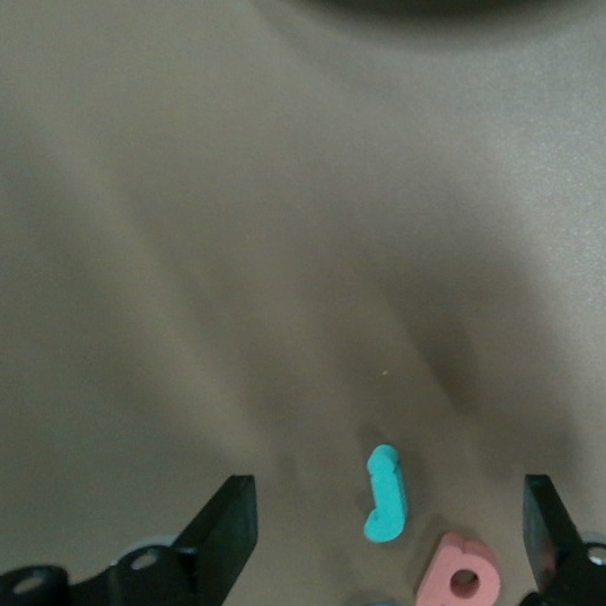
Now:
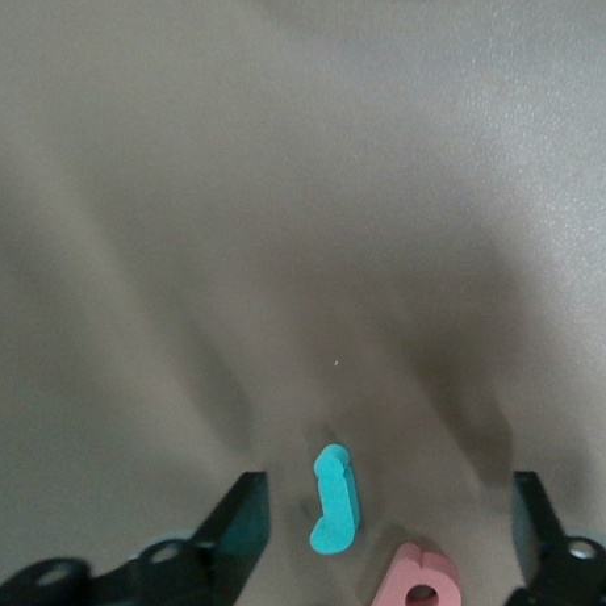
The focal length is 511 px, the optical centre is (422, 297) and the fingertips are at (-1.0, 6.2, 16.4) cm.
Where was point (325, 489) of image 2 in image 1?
[377, 484]
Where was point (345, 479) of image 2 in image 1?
[394, 475]
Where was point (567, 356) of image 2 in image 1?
[590, 364]
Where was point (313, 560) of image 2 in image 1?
[367, 548]
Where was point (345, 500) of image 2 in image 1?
[395, 494]
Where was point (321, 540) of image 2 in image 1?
[374, 530]
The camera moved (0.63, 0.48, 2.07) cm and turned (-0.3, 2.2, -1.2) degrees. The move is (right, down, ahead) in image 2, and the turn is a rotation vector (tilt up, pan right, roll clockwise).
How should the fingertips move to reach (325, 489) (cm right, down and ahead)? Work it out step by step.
In image 1: (377, 484)
Lens distortion: small
With the camera's turn undone = (377, 484) rotated by (0.3, -2.2, 1.2) degrees = (353, 481)
Parallax in x = 353 − 325 = 28 px
Pixels from centre = 353 − 422 = -69 px
Depth = (focal length × move right − pixels from centre × move ahead) ÷ parallax = (511 × 0.63 − (-69) × 2.07) ÷ 28 = (321.93 − (-142.83)) ÷ 28 = 464.76 ÷ 28 = 16.6 cm
Right of the camera = (x − centre x) × depth ÷ focal length = (325 − 422) × 16.6 ÷ 511 = -3.2 cm
Down from the camera = (y − centre y) × depth ÷ focal length = (489 − 297) × 16.6 ÷ 511 = 6.2 cm
Offset = (right, down, depth) − fingertips = (-3.2, 6.2, 16.6) − (-1.0, 6.2, 16.4) = (-2.2, 0.0, 0.2) cm
Would the fingertips close on that exact spot? maybe
